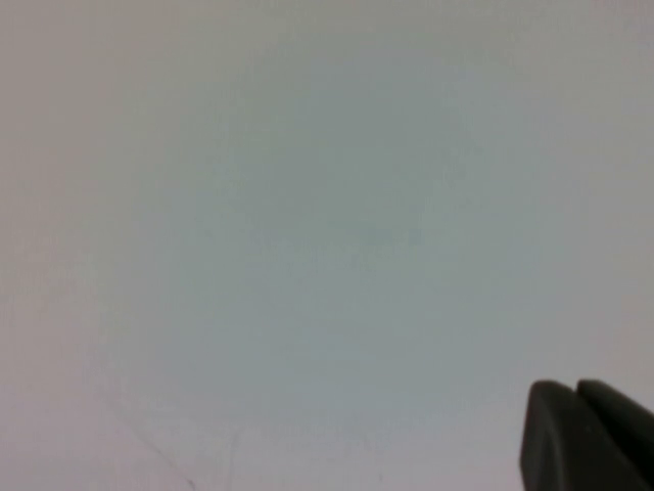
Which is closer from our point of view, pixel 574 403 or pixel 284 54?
pixel 574 403

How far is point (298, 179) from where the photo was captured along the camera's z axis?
49.6 centimetres

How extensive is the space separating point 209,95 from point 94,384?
0.262 m

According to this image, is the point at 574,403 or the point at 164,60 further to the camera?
the point at 164,60

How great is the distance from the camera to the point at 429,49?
476 millimetres

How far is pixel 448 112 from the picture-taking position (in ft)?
1.584

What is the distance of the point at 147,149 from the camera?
0.497 meters

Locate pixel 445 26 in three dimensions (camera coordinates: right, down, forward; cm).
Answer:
(9.6, -17.2, 47.3)

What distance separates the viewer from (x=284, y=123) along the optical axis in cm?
48.9

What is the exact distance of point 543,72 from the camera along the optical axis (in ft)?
1.562

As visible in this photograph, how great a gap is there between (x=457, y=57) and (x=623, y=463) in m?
0.437

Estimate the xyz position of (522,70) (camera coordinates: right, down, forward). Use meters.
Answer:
(0.156, -0.140, 0.477)

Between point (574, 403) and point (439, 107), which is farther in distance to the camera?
point (439, 107)

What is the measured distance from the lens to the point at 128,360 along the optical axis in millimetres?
526

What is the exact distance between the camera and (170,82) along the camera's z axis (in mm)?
487

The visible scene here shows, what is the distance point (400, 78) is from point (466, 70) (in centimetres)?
5.1

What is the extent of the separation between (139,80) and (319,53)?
143 millimetres

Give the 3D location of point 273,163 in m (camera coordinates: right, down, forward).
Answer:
(-0.036, -0.072, 0.494)

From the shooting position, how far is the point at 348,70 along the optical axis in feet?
1.575

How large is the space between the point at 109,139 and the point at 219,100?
0.094 m

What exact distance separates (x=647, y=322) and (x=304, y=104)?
327mm
